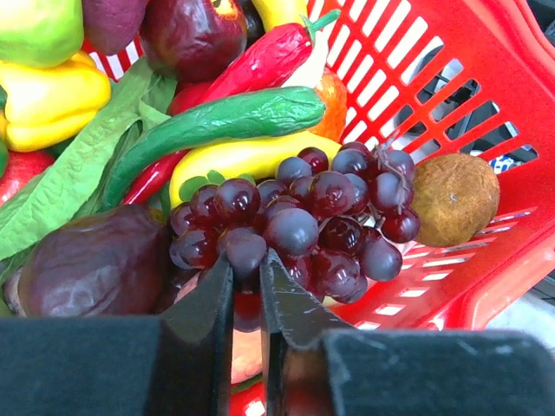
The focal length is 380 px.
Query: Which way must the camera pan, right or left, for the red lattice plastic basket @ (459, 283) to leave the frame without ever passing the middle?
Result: left
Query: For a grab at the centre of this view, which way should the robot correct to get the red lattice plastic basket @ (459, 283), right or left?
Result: right
